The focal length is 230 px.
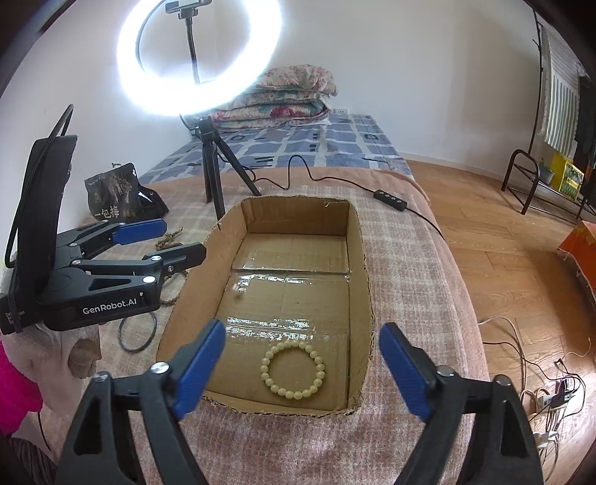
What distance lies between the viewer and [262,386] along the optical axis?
0.189 m

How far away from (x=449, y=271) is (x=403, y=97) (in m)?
1.468

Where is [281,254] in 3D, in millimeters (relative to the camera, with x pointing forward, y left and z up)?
(313, 26, 6)

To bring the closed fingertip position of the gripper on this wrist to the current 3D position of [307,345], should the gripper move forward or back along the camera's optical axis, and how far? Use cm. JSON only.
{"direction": "forward", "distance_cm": 8.3}

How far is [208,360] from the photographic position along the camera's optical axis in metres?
0.083

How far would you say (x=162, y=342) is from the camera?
0.163 metres

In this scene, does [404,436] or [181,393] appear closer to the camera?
[181,393]

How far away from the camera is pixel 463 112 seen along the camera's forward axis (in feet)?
3.492

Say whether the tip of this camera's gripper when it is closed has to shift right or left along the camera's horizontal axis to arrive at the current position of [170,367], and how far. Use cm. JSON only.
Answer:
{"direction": "left", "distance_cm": 4.8}

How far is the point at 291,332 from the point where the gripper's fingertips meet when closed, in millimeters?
110

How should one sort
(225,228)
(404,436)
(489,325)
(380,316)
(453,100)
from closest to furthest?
1. (404,436)
2. (380,316)
3. (225,228)
4. (489,325)
5. (453,100)

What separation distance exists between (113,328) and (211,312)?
17.2cm

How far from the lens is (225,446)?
0.489 feet

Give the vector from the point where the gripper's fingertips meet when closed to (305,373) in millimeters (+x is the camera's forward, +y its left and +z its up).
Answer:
(67, -4, -70)

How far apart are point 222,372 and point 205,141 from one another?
0.343 meters

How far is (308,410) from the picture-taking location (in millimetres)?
169

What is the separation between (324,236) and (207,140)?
0.822 ft

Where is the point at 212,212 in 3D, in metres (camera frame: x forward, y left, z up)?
(0.424, 0.171, 0.091)

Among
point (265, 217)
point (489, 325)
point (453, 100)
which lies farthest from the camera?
point (453, 100)

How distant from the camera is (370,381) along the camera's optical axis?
19.2 centimetres

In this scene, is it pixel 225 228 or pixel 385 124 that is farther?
pixel 385 124

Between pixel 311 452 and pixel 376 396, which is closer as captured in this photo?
pixel 311 452

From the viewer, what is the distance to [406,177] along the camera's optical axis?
0.495m

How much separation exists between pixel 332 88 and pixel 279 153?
1.690ft

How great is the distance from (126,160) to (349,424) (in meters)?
1.033

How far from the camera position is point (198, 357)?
0.251 ft

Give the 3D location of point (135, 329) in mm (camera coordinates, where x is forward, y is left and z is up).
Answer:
(239, 220, -95)
